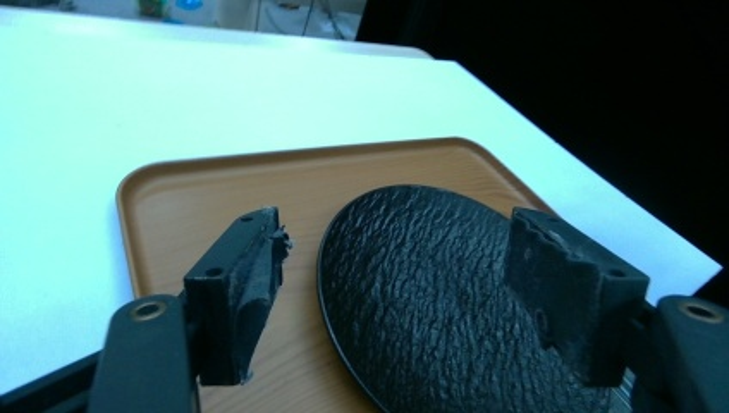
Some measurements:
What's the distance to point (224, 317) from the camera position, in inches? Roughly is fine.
The camera is 3 inches from point (224, 317).

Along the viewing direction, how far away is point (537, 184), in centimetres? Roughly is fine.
Its depth is about 46 centimetres.

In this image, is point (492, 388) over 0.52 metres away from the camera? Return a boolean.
false

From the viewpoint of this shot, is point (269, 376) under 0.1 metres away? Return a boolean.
false

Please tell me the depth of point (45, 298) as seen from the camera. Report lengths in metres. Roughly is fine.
0.19 metres, roughly.

